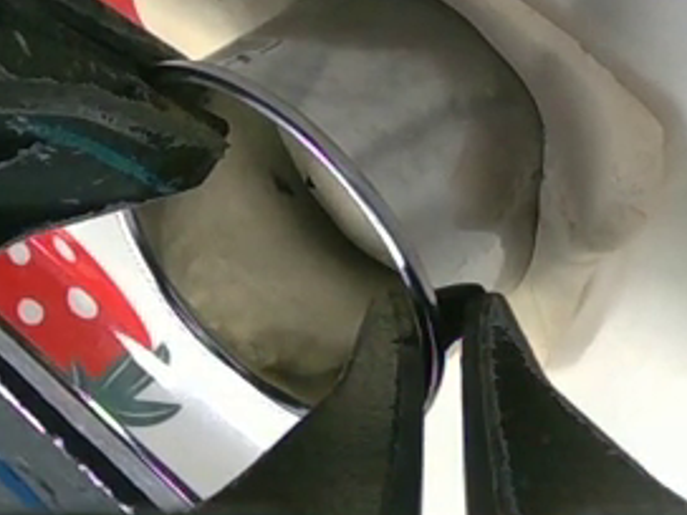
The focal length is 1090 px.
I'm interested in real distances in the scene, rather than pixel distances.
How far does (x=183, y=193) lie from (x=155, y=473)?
0.609ft

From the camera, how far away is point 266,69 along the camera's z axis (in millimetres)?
144

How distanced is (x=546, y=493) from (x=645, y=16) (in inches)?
2.68

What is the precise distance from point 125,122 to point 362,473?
64mm

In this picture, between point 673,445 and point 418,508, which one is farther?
point 673,445

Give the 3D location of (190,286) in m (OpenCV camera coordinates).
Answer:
(-0.022, 0.004, 0.167)

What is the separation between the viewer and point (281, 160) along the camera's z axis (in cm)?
16.9

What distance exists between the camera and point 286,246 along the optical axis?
0.565 feet

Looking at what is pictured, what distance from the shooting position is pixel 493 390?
104 mm

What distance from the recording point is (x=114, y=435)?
328mm

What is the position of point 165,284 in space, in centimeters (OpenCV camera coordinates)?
(-2.6, 0.4, 16.7)

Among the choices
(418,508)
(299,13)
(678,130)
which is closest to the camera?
(418,508)

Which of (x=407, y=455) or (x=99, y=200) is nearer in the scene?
(x=407, y=455)

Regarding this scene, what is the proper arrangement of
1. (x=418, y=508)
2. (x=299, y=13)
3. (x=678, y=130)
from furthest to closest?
(x=299, y=13), (x=678, y=130), (x=418, y=508)

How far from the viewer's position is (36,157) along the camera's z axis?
0.134 meters

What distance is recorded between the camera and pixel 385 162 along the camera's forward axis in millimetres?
137

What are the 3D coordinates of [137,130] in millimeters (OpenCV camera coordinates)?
(-25, -16, 137)

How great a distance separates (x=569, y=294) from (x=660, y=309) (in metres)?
0.013

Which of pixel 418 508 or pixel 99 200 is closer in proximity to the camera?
pixel 418 508

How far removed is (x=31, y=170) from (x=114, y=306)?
0.134 m

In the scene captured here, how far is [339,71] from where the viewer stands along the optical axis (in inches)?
5.61

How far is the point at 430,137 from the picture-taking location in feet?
0.460

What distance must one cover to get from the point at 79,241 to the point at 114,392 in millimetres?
46
